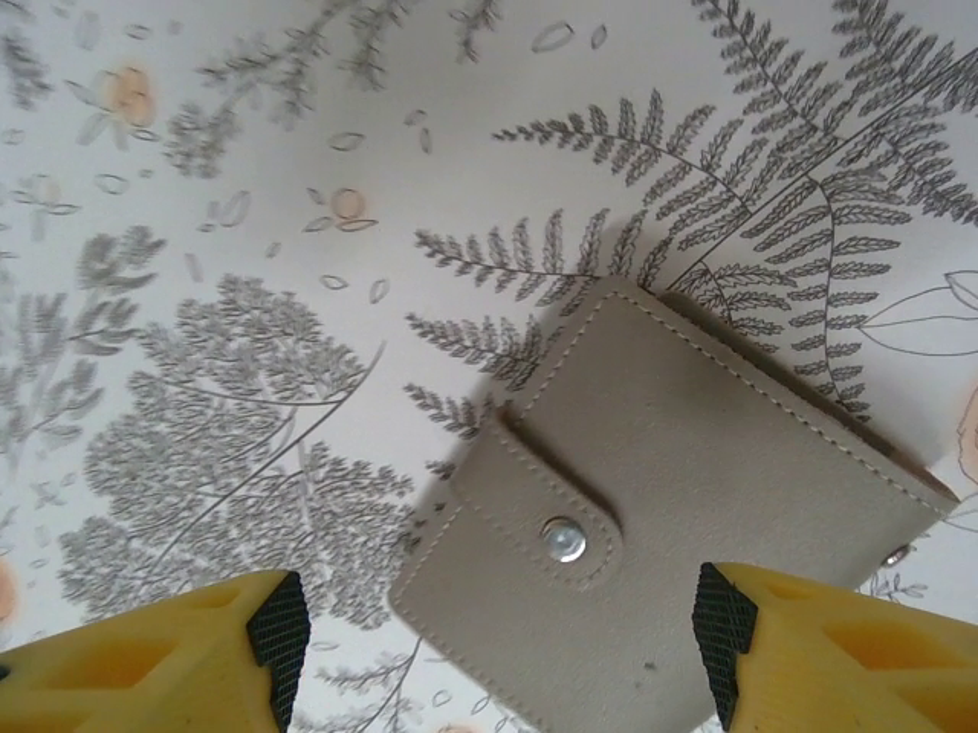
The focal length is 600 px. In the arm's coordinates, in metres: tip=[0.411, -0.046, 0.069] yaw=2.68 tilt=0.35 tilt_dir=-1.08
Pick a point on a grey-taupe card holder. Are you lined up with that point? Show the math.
Grey-taupe card holder: at (653, 454)
Going straight down, the gripper lands at: (556, 474)
Error right in the picture ≈ 0.021 m
Error up in the picture ≈ 0.007 m
Picture right, in the arm's axes = (cos(yaw), sin(yaw)) = (cos(2.68), sin(2.68)) = (-0.895, 0.445)
Picture up, in the arm's axes = (-sin(yaw), cos(yaw)) = (-0.445, -0.895)
Move = error right · picture right + error up · picture up = 0.021 · (-0.895, 0.445) + 0.007 · (-0.445, -0.895) = (-0.022, 0.003) m
New position = tip + move = (0.411, -0.046) + (-0.022, 0.003) = (0.389, -0.043) m
Length of the move = √((-0.022)² + 0.003²) = 0.022 m
Lined up (within 0.02 m)? 0.022 ≥ 0.02, so no
